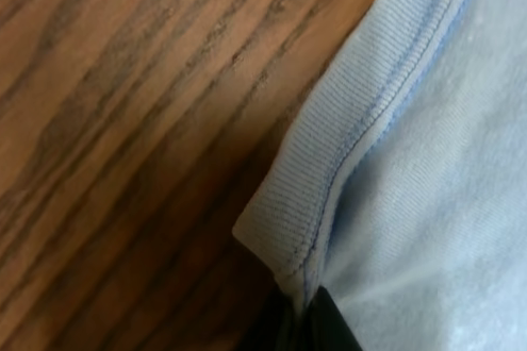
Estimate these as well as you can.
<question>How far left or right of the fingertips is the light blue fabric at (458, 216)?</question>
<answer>1.8 inches right.</answer>
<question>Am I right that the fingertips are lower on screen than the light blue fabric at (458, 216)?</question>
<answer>Yes.</answer>
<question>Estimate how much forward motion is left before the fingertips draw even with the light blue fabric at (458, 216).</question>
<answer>0.6 inches.</answer>
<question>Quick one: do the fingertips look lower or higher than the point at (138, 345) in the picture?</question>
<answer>Higher.</answer>
